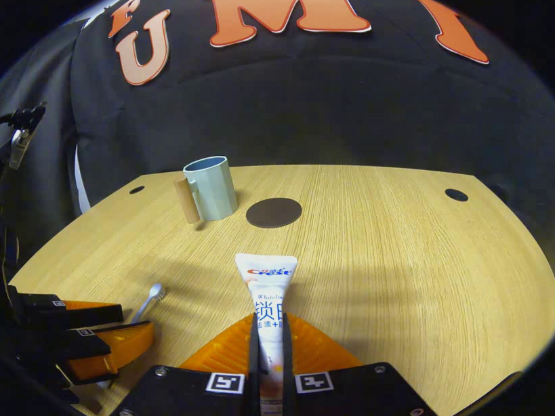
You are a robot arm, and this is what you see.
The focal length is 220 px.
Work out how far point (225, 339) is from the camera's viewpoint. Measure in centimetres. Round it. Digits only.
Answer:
10
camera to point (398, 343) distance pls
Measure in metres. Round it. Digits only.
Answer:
0.15
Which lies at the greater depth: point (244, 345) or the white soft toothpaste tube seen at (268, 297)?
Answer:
white soft toothpaste tube seen at (268, 297)
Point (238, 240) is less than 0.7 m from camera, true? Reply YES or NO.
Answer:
YES.
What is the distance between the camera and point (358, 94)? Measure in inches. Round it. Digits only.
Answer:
15
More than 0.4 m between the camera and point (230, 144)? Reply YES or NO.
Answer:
YES.
